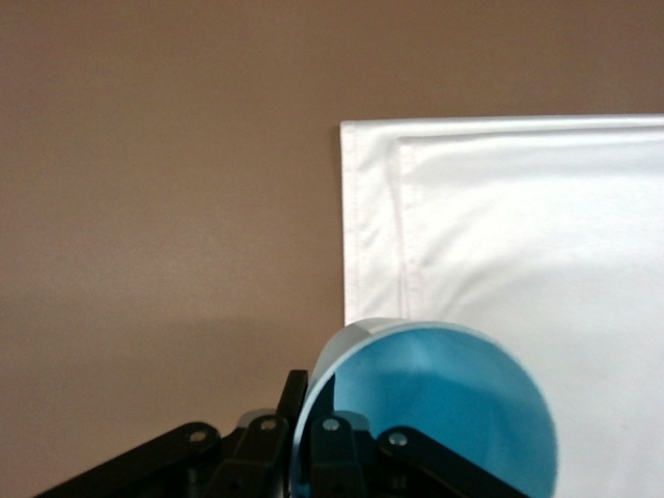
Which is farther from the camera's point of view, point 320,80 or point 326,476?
point 320,80

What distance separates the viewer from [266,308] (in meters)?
0.31

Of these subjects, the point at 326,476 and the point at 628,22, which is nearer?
the point at 326,476

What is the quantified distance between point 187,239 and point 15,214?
13.8 centimetres

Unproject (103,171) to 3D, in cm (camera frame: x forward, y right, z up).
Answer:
(31.7, -18.4, 6.5)

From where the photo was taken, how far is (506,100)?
0.32 metres

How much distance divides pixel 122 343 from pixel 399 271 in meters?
0.22

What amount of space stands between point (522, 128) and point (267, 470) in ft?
1.06

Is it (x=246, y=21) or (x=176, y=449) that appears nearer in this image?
(x=176, y=449)

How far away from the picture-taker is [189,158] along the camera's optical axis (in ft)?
1.05

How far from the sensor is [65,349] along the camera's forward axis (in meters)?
0.31

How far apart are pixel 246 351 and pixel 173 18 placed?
275 mm

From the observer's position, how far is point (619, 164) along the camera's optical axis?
319mm

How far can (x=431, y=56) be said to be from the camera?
1.067 feet

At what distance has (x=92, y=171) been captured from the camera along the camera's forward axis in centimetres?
31.7

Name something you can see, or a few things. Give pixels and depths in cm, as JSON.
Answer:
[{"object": "cup", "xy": [442, 410], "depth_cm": 18.2}, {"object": "brown table", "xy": [156, 209], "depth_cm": 31.6}, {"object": "cloth", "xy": [518, 227], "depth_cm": 31.6}]

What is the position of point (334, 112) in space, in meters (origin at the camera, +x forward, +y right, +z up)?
(0.322, -0.001, 0.113)

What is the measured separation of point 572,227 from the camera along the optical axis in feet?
1.04
